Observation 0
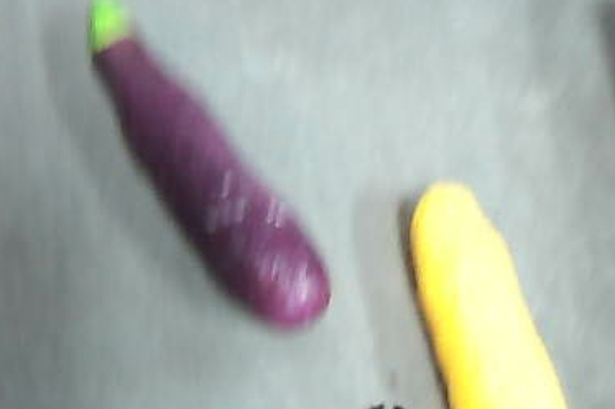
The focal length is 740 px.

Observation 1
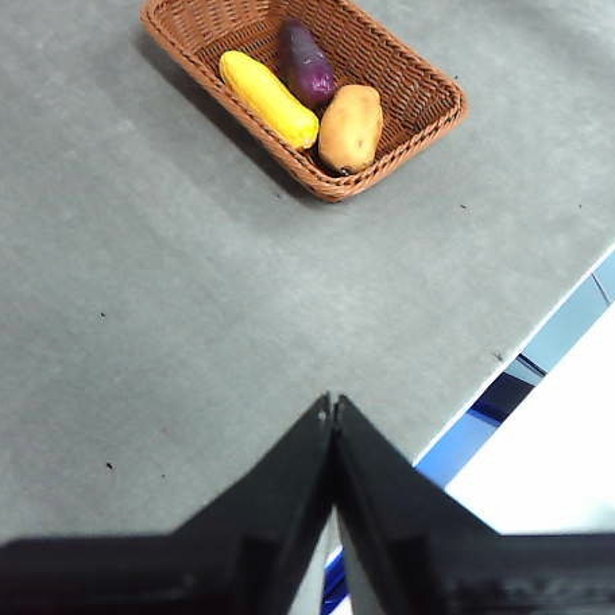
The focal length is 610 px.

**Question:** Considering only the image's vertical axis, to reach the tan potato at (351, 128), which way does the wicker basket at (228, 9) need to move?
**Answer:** down

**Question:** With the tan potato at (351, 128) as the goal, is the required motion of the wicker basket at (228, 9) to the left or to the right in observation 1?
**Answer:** right

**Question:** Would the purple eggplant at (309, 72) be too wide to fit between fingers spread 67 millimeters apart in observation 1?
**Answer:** No

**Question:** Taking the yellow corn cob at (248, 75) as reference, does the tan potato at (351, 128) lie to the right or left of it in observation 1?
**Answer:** right

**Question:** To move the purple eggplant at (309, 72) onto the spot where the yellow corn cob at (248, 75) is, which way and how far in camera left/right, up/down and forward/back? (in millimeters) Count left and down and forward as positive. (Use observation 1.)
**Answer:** [57, 10, -16]

